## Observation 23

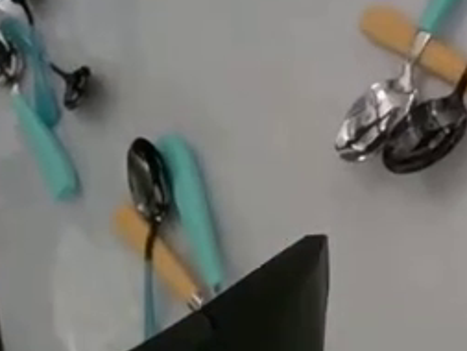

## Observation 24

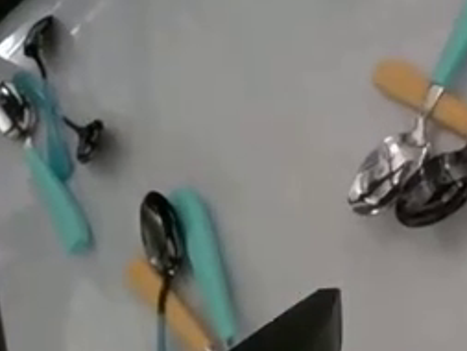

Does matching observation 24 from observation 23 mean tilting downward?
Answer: no
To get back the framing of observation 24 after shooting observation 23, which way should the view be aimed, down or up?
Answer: up
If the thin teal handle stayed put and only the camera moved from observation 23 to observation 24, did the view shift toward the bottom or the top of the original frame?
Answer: the top
